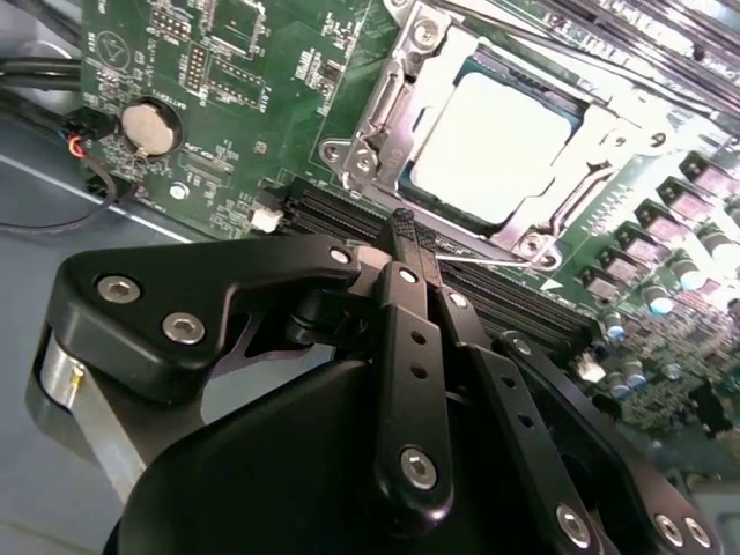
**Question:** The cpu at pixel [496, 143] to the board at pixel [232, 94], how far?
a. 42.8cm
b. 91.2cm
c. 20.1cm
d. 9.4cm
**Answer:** d

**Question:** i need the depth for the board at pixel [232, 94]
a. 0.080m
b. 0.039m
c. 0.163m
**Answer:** c

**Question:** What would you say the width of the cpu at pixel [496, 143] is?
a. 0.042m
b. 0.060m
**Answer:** a

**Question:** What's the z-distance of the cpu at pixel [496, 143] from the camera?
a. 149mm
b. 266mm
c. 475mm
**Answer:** a

